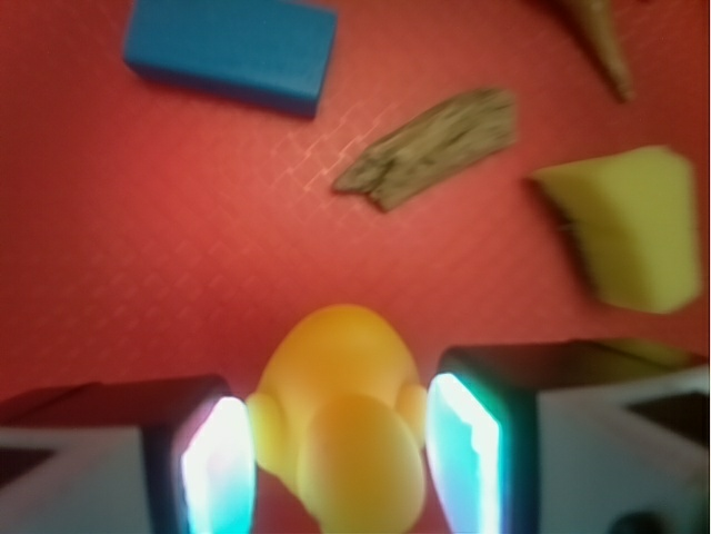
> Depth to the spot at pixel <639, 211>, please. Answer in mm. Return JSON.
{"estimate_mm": 104}
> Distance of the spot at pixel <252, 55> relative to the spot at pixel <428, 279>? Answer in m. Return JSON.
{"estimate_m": 0.091}
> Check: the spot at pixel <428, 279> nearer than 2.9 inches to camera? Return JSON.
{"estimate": false}
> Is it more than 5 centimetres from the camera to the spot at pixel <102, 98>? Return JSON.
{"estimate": true}
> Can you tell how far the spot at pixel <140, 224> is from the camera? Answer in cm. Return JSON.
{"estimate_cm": 12.0}
